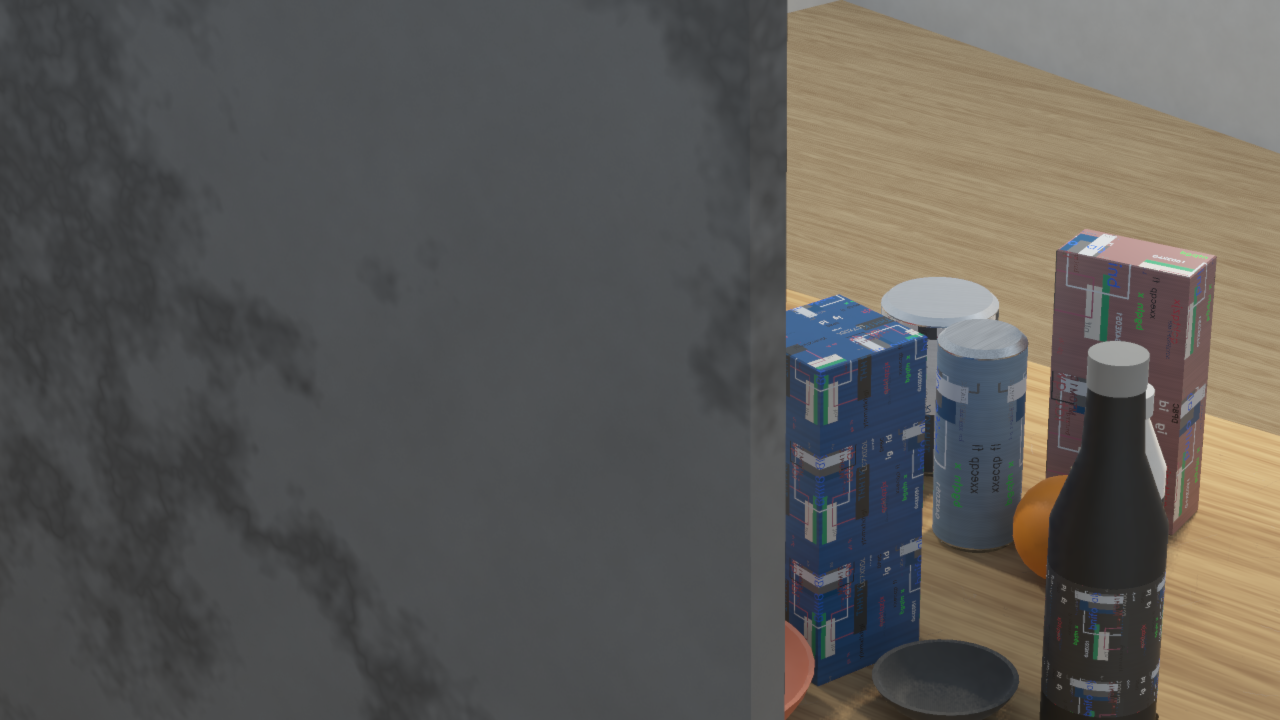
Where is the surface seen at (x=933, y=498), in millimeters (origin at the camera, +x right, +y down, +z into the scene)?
(177, 84, 1659)

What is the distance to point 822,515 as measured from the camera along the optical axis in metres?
1.47

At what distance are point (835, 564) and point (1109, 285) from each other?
26.9 centimetres

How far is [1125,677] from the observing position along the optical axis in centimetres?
139.6

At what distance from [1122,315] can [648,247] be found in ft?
2.43

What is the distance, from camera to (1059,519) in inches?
54.38

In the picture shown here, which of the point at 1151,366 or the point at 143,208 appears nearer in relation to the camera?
the point at 143,208

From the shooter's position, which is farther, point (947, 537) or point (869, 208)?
point (869, 208)

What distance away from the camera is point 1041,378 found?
1874mm

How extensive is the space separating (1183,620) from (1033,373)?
34.2 centimetres

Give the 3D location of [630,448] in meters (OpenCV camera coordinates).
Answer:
(-0.003, 0.032, 0.982)

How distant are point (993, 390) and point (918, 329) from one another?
0.363 feet

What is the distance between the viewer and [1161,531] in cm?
137.5

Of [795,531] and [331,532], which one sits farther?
[795,531]

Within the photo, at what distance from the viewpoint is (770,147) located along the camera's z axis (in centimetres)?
90.7

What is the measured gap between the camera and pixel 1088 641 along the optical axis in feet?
4.56

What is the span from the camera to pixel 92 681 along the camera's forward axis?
4.164ft
